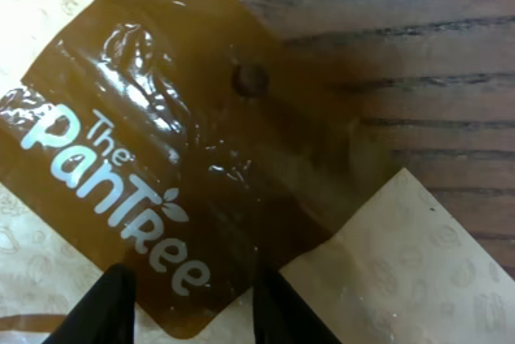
up or down, end-effector frame, gripper line to the snack packet, how far
Options: down: 0.033 m | up: 0.033 m

up: 0.033 m

how far is the snack packet off the gripper centerline, left or right?
Options: left: 0.026 m | right: 0.026 m

left: 0.026 m

How far in the gripper's pointing direction does the snack packet lie beyond the fingertips, in m?

0.014 m.

